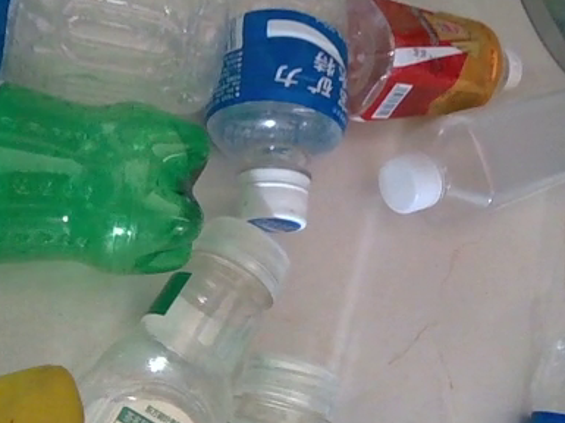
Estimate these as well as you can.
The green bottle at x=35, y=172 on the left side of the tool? yes
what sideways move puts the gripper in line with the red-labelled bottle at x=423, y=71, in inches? 1.2 inches right
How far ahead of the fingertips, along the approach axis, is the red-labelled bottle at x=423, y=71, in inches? 8.5 inches
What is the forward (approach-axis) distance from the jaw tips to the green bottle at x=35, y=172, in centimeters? 8.5 centimeters
